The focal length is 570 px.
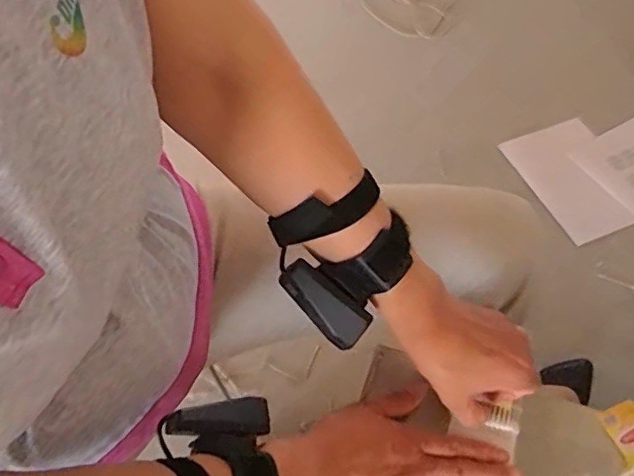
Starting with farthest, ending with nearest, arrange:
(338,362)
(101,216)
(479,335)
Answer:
(338,362)
(479,335)
(101,216)

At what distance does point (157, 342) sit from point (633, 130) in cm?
128.5

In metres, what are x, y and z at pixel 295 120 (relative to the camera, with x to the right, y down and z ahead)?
(-0.013, -0.072, 0.350)

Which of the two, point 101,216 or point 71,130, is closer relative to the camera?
point 71,130

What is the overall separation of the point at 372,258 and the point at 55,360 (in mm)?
216

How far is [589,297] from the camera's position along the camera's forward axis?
106.6 centimetres

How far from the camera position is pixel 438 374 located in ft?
1.433

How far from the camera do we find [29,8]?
0.630 feet

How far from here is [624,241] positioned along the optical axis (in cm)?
111.8

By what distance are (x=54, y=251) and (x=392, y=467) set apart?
0.344 meters

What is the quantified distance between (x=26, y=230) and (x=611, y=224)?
116.2 centimetres

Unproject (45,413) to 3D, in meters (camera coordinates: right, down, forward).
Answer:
(-0.158, 0.102, 0.336)

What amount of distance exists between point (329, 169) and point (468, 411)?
23.3cm

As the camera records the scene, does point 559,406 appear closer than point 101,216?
No

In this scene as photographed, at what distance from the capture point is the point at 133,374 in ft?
1.219

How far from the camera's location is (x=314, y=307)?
0.407 meters

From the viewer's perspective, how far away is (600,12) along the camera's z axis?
1.584 meters

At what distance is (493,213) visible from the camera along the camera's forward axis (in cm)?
62.3

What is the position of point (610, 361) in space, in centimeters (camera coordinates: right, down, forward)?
(51.4, 21.7, 99.4)

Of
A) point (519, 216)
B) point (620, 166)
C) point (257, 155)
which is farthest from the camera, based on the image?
point (620, 166)

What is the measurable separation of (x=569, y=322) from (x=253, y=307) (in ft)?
2.411

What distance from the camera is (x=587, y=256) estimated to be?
1111mm
